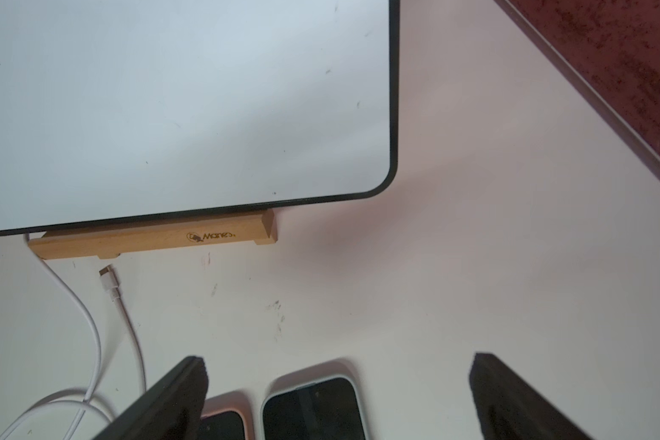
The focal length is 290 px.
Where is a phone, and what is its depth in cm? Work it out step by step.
Pixel: (315, 433)
Edges: (263, 436), (363, 421)
Span in pixels = √((363 − 263)² + (436 − 421)²) = 101 px
True span ≈ 7.2 cm
Depth = focal length × true span / span in pixels = 290 × 7.2 / 101 = 20.7 cm
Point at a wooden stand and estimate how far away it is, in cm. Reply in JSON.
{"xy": [106, 242], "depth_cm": 22.0}
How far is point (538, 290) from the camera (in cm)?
22.5
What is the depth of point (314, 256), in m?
0.256
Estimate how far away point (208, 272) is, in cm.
26.3
